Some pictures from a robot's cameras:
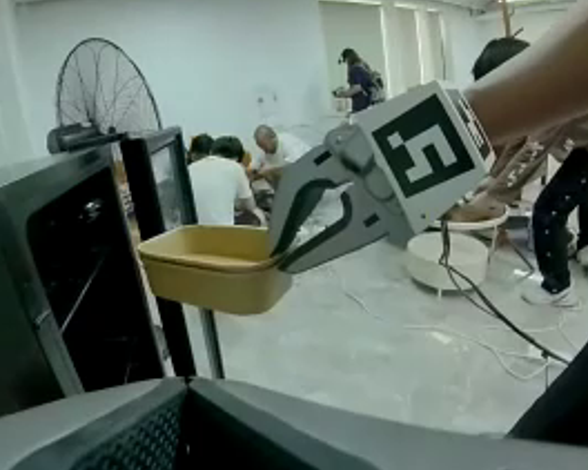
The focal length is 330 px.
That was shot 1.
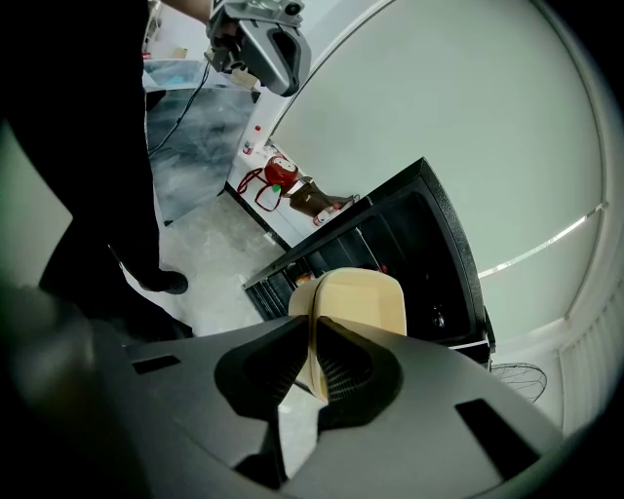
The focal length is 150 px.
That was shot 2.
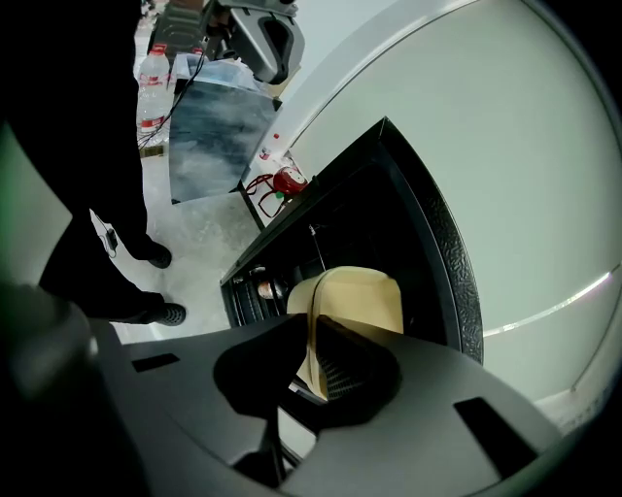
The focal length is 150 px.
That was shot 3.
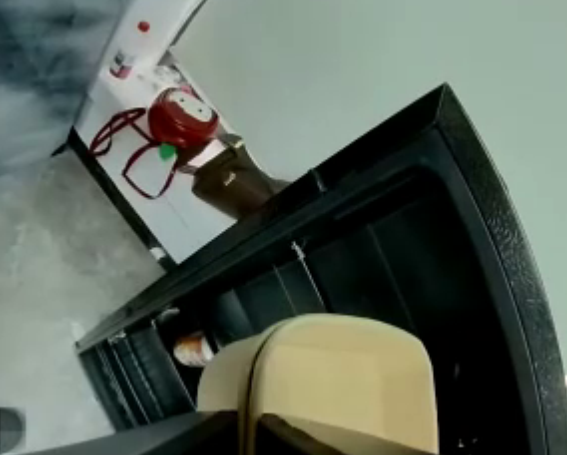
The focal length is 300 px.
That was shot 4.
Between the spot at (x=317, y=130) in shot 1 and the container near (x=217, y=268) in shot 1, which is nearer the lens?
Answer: The container near (x=217, y=268) in shot 1 sits closer.
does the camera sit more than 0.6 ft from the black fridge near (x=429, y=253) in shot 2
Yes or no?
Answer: yes
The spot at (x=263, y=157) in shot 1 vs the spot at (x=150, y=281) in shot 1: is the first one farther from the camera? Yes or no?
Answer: yes
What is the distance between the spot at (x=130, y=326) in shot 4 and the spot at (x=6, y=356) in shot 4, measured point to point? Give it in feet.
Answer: Straight line: 1.8 ft.
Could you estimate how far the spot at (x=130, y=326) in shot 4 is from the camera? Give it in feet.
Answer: Around 1.7 ft.
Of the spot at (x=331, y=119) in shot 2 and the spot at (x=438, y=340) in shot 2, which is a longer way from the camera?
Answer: The spot at (x=331, y=119) in shot 2 sits farther back.
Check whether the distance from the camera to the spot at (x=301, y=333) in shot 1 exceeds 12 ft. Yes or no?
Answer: no
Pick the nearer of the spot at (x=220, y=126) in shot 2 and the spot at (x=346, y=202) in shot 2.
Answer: The spot at (x=220, y=126) in shot 2 is nearer.
